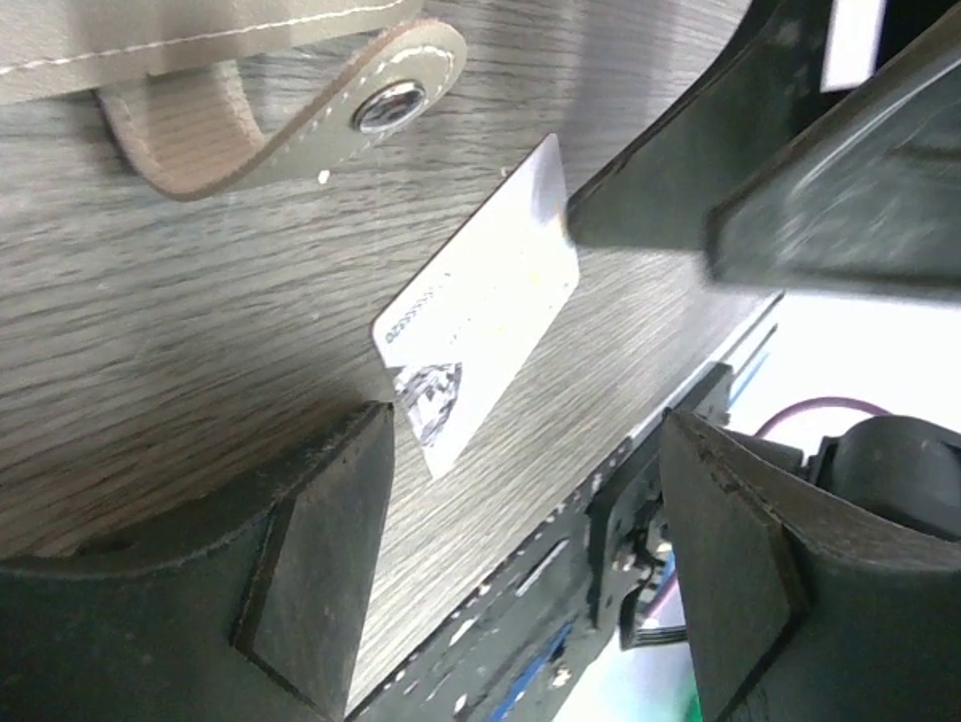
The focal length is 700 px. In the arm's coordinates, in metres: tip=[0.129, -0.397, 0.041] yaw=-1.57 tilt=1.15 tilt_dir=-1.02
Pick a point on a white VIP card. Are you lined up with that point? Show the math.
White VIP card: at (460, 328)
Going straight down, the gripper lands at: (415, 396)
Error right in the image: about 0.019 m
Error up in the image: about 0.010 m
Image right, in the arm's axes = (cos(yaw), sin(yaw)) = (cos(-1.57), sin(-1.57)) = (0.001, -1.000)
Image up, in the arm's axes = (-sin(yaw), cos(yaw)) = (1.000, 0.001)
Move = error right * image right + error up * image up = 0.019 * (0.001, -1.000) + 0.010 * (1.000, 0.001) = (0.010, -0.019) m
Goal = tip + move = (0.129, -0.397) + (0.010, -0.019) = (0.139, -0.416) m
Distance to move = sqrt(0.010^2 + (-0.019)^2) = 0.021 m
Lined up (within 0.02 m)? 0.021 >= 0.02, so no
